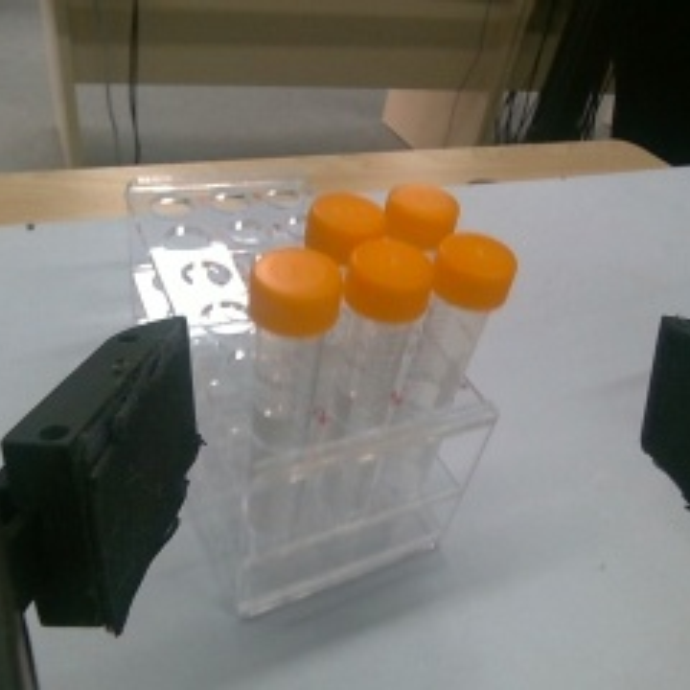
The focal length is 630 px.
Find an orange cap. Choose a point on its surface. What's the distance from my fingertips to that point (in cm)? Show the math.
Where the fingertips would meet: at (411, 356), depth: about 11.2 cm
Orange cap: at (294, 274), depth: about 13.8 cm
Forward = object depth - fingertip depth = 13.8 - 11.2 = 2.6 cm
Right of the fingertips: about -2.3 cm
Down from the fingertips: about -1.8 cm
Distance = sqrt(forward^2 + right^2 + down^2) = sqrt(2.6^2 + (-2.3)^2 + (-1.8)^2) = 3.9 cm
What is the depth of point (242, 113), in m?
2.21
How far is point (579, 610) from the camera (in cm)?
22.1
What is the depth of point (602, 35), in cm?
137.2
